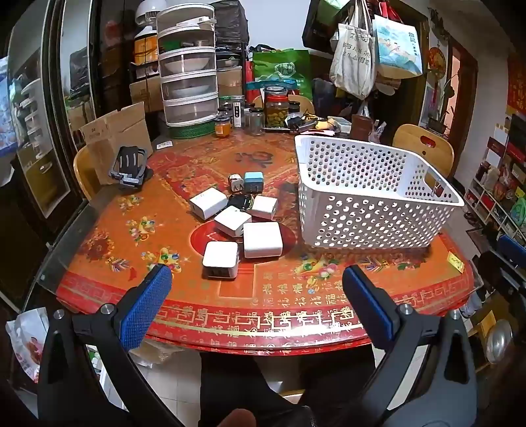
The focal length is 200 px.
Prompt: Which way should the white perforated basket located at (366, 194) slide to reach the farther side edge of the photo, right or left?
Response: Left.

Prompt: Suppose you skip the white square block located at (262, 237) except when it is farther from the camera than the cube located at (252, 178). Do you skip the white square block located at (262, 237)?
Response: Yes.

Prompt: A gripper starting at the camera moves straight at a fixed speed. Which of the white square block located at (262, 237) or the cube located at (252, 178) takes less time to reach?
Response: The white square block.

